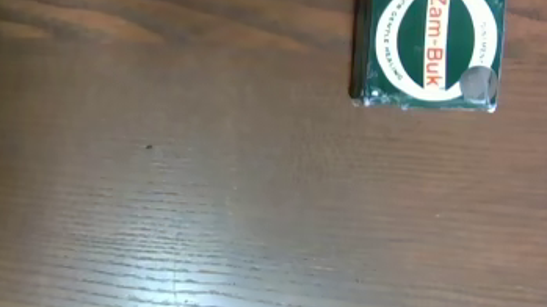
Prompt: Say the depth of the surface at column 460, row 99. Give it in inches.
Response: About 9.9 inches.

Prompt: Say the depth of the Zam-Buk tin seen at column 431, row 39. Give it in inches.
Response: About 9.8 inches.

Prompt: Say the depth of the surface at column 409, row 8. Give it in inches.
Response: About 9.7 inches.

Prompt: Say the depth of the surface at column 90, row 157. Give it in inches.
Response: About 10.3 inches.

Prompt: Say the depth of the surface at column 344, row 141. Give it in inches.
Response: About 10.8 inches.

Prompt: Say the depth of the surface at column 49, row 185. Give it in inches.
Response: About 10.2 inches.

